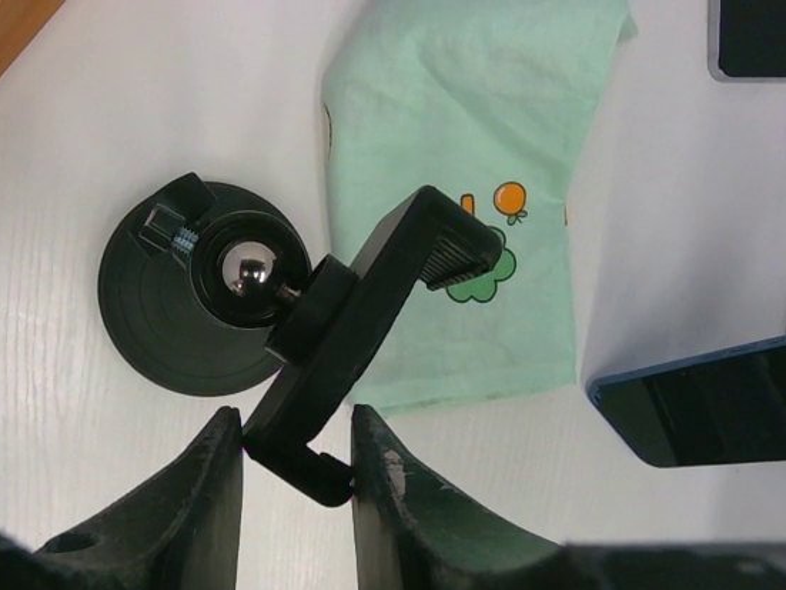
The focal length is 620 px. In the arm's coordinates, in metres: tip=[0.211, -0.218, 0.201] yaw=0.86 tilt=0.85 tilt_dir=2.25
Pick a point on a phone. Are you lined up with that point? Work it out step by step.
Phone: at (763, 29)
Spot straight below the gripper: (296, 422)
Offset right in the picture ≈ 0.329 m
Offset up in the picture ≈ 0.200 m
Picture right, in the arm's axes = (cos(yaw), sin(yaw)) = (cos(0.86), sin(0.86)) = (0.652, 0.758)
Picture up, in the arm's axes = (-sin(yaw), cos(yaw)) = (-0.758, 0.652)
Move = offset right × picture right + offset up × picture up = 0.329 × (0.652, 0.758) + 0.200 × (-0.758, 0.652) = (0.063, 0.380) m
Goal = tip + move = (0.211, -0.218) + (0.063, 0.380) = (0.274, 0.162) m
Distance to move = √(0.063² + 0.380²) = 0.385 m
Lined up (within 0.02 m)? 0.385 ≥ 0.02, so no
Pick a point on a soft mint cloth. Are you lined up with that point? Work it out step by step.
Soft mint cloth: at (465, 79)
Spot straight below the gripper: (296, 422)
Offset right in the picture ≈ 0.119 m
Offset up in the picture ≈ 0.147 m
Picture right, in the arm's axes = (cos(yaw), sin(yaw)) = (cos(0.86), sin(0.86)) = (0.652, 0.758)
Picture up, in the arm's axes = (-sin(yaw), cos(yaw)) = (-0.758, 0.652)
Move = offset right × picture right + offset up × picture up = 0.119 × (0.652, 0.758) + 0.147 × (-0.758, 0.652) = (-0.034, 0.186) m
Goal = tip + move = (0.211, -0.218) + (-0.034, 0.186) = (0.177, -0.032) m
Distance to move = √((-0.034)² + 0.186²) = 0.189 m
Lined up (within 0.02 m)? 0.189 ≥ 0.02, so no
